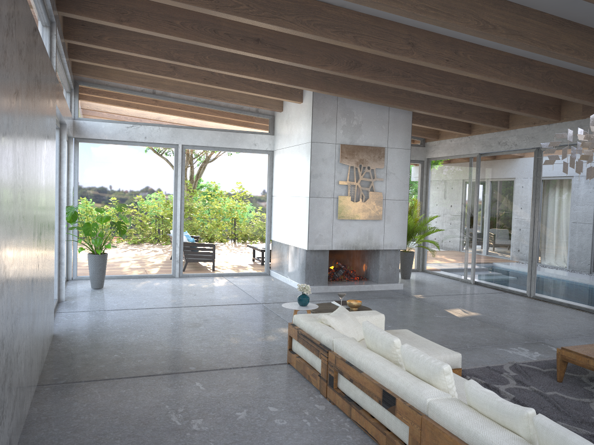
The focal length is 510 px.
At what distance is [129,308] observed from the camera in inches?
295

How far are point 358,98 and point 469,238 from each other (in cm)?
424

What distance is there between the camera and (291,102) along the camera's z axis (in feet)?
31.1

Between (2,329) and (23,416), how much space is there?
121 centimetres

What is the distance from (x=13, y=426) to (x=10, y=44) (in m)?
2.32

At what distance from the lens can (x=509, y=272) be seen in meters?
9.97

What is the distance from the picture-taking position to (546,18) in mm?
5465

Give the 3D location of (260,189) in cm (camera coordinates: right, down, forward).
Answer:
(-77, -70, 1099)

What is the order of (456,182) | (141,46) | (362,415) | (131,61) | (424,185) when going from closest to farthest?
(362,415) → (141,46) → (131,61) → (456,182) → (424,185)

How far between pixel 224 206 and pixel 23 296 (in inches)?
284

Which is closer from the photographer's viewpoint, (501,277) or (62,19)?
(62,19)

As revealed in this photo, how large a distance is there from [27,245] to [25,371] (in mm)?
911

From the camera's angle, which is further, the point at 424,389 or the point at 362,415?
the point at 362,415

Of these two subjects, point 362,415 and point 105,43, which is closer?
point 362,415

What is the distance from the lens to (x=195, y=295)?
8646mm

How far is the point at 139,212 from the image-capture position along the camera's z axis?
9597 millimetres

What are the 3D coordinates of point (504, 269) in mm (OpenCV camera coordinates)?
(4066, 927, 10086)

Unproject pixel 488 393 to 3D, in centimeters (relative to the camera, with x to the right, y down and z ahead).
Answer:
(107, 96, 288)

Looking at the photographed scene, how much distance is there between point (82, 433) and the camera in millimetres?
3592

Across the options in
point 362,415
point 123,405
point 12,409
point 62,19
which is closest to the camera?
point 12,409

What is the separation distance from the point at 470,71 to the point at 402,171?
3.30 m

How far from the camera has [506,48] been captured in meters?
6.63

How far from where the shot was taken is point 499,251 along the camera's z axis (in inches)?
402
